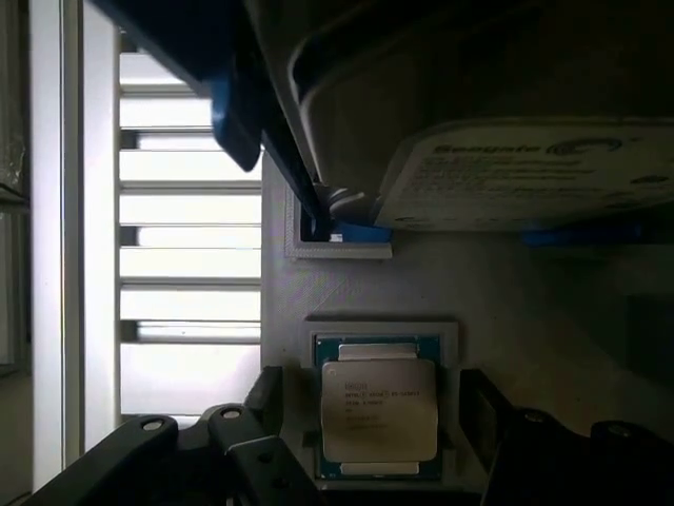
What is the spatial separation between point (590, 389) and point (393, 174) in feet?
0.474

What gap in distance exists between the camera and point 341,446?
5.89 inches

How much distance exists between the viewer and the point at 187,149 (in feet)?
0.567

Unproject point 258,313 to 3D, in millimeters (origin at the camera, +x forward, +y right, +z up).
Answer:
(172, -32, -23)

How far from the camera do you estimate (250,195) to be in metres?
0.171

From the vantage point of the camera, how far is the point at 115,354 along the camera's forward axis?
0.570 ft

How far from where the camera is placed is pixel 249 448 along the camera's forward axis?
0.083 metres

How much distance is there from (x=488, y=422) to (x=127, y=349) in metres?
0.144

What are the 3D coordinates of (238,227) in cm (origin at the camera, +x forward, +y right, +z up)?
(17.2, -4.0, 1.3)

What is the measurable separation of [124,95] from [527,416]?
18.8cm

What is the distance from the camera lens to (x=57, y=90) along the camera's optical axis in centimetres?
17.1

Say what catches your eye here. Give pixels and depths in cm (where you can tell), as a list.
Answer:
- silver hard drive (526, 168)
- cpu (379, 412): 14.9 cm

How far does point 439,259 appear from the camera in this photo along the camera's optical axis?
0.160m

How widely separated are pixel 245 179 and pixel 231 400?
9.2cm

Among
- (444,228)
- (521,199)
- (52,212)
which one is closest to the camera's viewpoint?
(521,199)

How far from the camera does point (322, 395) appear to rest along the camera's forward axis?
15.0cm

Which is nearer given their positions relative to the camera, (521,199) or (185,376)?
(521,199)
